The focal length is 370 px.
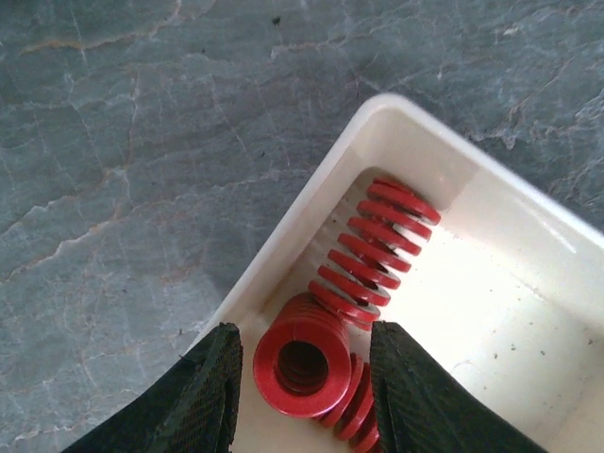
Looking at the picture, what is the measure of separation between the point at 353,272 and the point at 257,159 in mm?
70

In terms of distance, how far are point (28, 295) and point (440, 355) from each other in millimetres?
195

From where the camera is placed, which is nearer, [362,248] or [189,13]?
[362,248]

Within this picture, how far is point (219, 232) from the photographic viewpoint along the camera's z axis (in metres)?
0.169

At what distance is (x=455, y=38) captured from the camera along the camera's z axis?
0.160 m

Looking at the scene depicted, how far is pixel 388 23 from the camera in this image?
0.163 meters

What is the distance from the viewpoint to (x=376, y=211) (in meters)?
0.138

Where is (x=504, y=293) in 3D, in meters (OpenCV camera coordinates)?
(0.084, 0.027, 0.155)

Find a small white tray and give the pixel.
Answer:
(311, 203)

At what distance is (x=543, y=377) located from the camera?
15.4cm

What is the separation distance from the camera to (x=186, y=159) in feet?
0.559

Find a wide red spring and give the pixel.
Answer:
(302, 368)

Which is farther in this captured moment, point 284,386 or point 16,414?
point 16,414

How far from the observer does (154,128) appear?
0.172 metres

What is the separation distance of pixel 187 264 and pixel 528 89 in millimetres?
170

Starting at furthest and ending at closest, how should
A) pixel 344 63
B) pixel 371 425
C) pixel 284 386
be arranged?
pixel 344 63, pixel 371 425, pixel 284 386

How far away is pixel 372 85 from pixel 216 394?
0.463ft

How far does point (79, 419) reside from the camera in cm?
17.3

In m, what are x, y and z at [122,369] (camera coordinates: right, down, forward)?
(-0.088, 0.066, 0.172)
